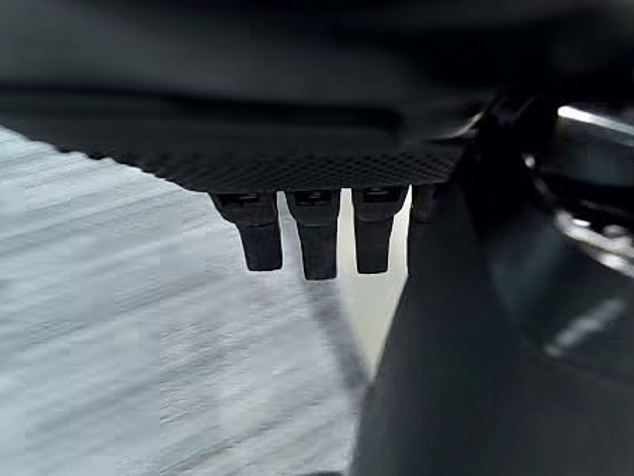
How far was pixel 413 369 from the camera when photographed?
0.226ft

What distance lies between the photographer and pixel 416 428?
70 mm

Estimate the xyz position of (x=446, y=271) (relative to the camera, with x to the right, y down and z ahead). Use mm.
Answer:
(19, 5, 61)

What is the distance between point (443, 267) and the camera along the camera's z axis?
0.062 m

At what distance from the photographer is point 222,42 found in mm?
51

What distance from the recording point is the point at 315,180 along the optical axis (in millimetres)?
88

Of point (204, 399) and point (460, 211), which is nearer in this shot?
point (460, 211)

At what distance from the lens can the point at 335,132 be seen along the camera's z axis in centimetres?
6.4

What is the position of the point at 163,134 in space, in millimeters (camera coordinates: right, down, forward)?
(-23, -16, 67)

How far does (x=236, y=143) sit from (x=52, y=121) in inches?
0.99

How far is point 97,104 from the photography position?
2.46 inches

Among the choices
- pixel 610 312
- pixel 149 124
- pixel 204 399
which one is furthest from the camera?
pixel 204 399

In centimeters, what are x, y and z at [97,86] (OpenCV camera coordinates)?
(-2.9, -2.0, 5.9)

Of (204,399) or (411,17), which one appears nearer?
(411,17)

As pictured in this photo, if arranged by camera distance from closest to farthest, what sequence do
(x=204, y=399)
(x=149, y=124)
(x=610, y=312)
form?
(x=610, y=312) < (x=149, y=124) < (x=204, y=399)

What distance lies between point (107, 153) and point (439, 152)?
55mm

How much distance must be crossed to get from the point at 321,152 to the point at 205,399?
65.0 cm

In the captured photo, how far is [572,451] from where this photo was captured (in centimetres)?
5.4

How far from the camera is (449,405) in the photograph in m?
0.063

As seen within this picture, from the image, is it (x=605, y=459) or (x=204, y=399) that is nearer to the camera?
(x=605, y=459)

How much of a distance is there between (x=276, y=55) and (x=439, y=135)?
0.027m

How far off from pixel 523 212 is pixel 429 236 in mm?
18
